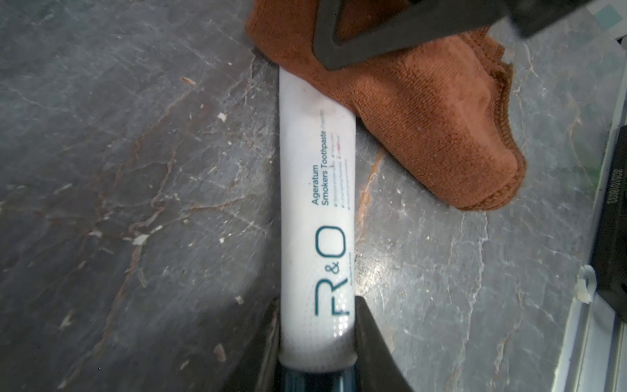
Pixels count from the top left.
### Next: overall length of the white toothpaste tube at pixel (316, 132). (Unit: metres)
Approximately 0.117m

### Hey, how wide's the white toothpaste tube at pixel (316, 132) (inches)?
Approximately 1.2in

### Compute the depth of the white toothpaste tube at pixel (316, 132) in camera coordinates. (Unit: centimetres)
Approximately 10.7cm

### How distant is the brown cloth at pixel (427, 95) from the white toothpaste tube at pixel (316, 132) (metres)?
Approximately 0.059m

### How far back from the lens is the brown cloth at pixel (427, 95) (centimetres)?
Approximately 11.1cm

